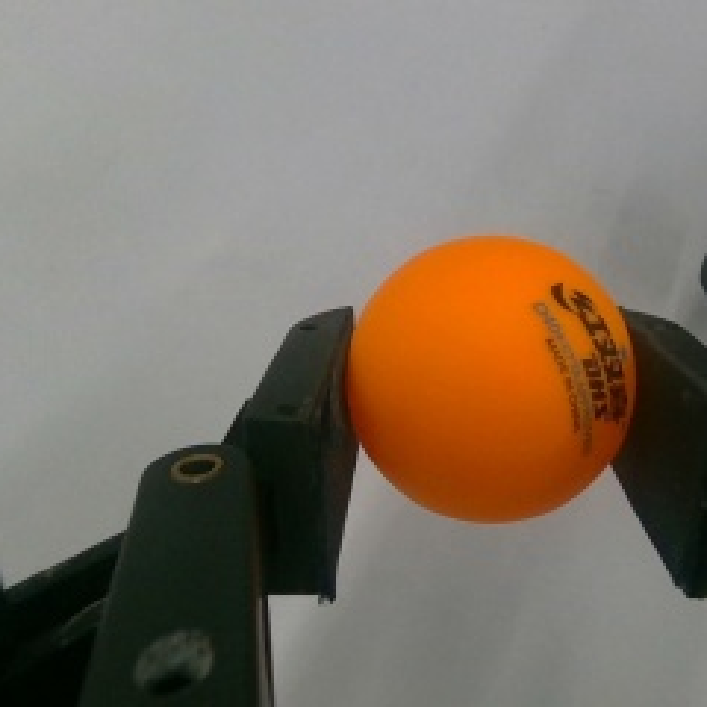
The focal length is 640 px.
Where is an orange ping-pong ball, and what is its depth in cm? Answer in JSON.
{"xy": [493, 378], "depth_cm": 8.2}
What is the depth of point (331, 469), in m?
0.083
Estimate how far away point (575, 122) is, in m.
0.253
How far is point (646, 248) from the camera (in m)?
0.234
